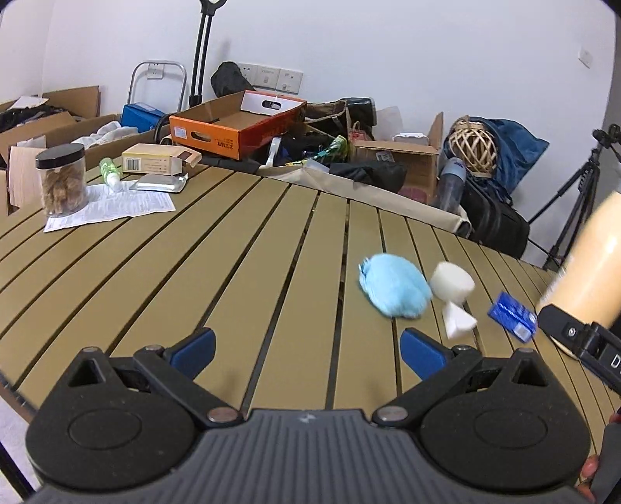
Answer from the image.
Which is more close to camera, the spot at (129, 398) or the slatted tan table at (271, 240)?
spot at (129, 398)
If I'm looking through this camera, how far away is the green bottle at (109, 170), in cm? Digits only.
40.7
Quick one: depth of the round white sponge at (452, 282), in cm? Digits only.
34.4
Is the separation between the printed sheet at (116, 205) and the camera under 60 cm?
yes
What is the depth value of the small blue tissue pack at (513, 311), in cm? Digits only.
31.6
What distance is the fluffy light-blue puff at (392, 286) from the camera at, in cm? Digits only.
29.3
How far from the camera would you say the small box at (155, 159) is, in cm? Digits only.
46.1
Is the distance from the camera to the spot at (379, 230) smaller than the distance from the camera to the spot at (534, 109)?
yes
